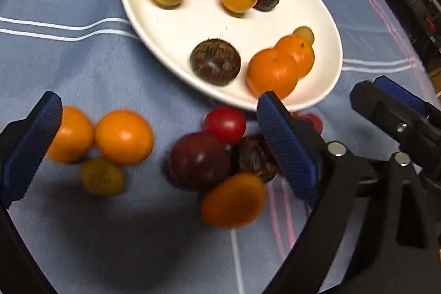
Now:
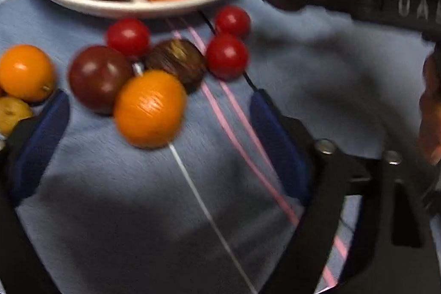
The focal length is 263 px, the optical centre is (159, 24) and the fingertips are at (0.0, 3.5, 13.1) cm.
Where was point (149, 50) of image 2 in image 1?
[242, 142]
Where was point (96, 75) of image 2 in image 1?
[203, 165]
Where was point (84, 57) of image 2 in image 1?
[194, 146]
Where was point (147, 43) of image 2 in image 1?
[241, 136]
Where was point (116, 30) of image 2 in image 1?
[217, 117]
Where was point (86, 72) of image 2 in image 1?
[196, 161]
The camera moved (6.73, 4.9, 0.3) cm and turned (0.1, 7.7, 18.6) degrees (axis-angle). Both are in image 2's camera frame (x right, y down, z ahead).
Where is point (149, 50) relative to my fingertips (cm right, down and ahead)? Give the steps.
Same point in image 1: (242, 142)
Lens distortion: too large to triangulate
Depth: about 17.1 cm
Right of the camera = (x - centre x) * depth / focal length = (149 - 159) * 17.1 / 263 = -0.7 cm
Down from the camera = (y - centre y) * depth / focal length = (50 - 24) * 17.1 / 263 = 1.7 cm
From the fingertips = (right, down, depth) - fingertips = (-0.7, 1.7, 17.1) - (0.0, 3.5, 13.1) = (-0.7, -1.8, 4.0) cm
Between the fingers? no
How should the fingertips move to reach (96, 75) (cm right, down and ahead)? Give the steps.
Same point in image 1: (203, 165)
Lens distortion: too large to triangulate
Depth: about 13.8 cm
Right of the camera: about -3.4 cm
Down from the camera: about 2.8 cm
From the fingertips = (right, down, depth) - fingertips = (-3.4, 2.8, 13.8) - (0.0, 3.5, 13.1) = (-3.4, -0.7, 0.7) cm
Between the fingers? maybe
